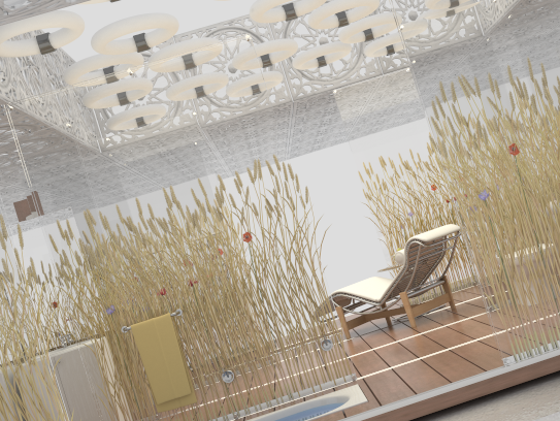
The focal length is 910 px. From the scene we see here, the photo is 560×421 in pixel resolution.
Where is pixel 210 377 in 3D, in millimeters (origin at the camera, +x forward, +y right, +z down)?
(6518, -485, 1178)

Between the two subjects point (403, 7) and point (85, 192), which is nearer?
point (403, 7)

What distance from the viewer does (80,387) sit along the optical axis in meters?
7.19

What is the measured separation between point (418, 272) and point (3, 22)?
4.67 metres

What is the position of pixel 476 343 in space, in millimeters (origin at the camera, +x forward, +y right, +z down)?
(6441, 1405, 947)

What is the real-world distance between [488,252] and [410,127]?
205 inches

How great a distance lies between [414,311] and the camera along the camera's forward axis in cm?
844

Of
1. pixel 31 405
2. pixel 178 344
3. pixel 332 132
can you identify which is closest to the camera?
pixel 31 405

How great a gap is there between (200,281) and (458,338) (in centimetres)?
201

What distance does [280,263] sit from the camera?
6551 millimetres

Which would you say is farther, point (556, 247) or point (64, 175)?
point (64, 175)

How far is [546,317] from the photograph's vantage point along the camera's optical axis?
5.30 metres

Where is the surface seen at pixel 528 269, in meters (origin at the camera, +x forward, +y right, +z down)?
(5.31, 1.47, 0.35)

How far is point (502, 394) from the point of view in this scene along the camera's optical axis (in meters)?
5.37

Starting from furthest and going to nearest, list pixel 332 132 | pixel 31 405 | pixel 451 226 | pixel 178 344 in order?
pixel 332 132
pixel 451 226
pixel 178 344
pixel 31 405

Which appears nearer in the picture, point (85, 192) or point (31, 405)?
point (31, 405)

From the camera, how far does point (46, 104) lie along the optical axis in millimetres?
6595

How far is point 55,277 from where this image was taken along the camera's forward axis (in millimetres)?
7769

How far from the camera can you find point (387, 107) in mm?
10379

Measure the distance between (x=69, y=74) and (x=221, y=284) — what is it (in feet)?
8.71

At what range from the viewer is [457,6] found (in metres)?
5.37

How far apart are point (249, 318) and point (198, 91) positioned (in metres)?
1.66

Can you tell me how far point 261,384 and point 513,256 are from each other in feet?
7.07
